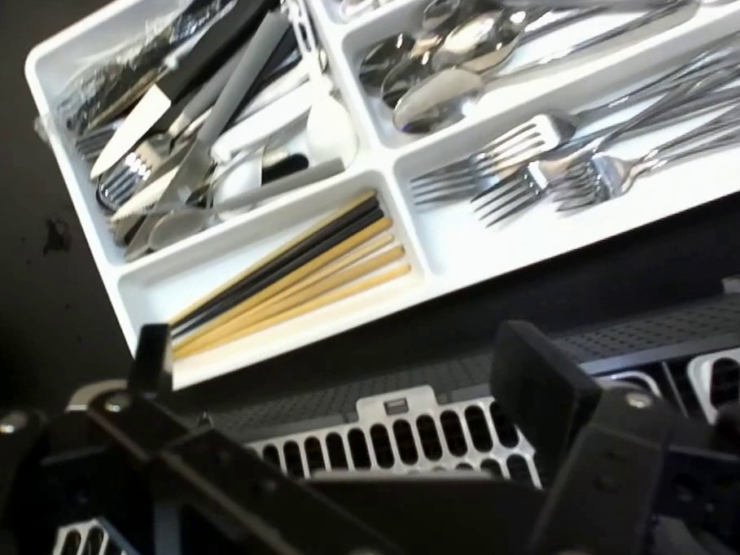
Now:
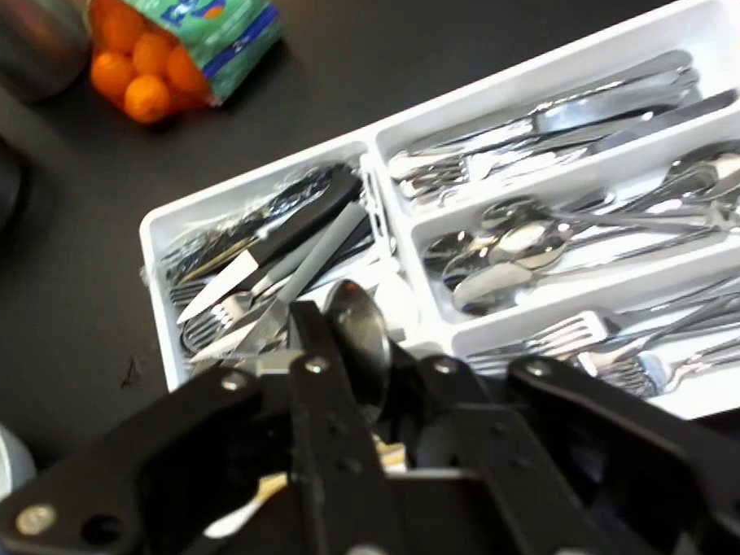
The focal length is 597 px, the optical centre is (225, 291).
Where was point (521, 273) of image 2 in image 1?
[468, 79]
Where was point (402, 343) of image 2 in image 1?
[339, 175]
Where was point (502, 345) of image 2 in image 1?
[448, 163]
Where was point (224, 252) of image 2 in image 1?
[129, 90]
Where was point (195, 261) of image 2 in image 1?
[97, 105]
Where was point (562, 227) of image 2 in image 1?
[515, 17]
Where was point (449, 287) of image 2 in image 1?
[389, 104]
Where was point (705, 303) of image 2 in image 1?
[668, 91]
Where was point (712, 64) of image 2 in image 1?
out of view
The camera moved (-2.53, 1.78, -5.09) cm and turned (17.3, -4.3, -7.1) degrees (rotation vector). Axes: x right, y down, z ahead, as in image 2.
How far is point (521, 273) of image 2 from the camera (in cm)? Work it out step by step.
Same point in image 1: (468, 79)
Lens distortion: small
With the camera's turn undone = (468, 79) rotated by (-17.3, 4.3, 7.1) degrees = (521, 297)
Shift in y = 297 - 273 = 24 px
Pixels from centre = 297 - 291 = 6 px
Depth = (focal length * move down - pixels from centre * move ahead) / shift = (597 * 1.78 - 6 * (-5.09)) / 24 = (1062.66 - (-30.54)) / 24 = 1093.2 / 24 = 45.6 cm
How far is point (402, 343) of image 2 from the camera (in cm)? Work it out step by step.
Same point in image 1: (339, 175)
Lens distortion: small
With the camera's turn undone = (339, 175) rotated by (-17.3, 4.3, 7.1) degrees = (388, 374)
Shift in y = 374 - 343 = 31 px
Pixels from centre = 374 - 291 = 83 px
Depth = (focal length * move down - pixels from centre * move ahead) / shift = (597 * 1.78 - 83 * (-5.09)) / 31 = (1062.66 - (-422.47)) / 31 = 1485.13 / 31 = 47.9 cm
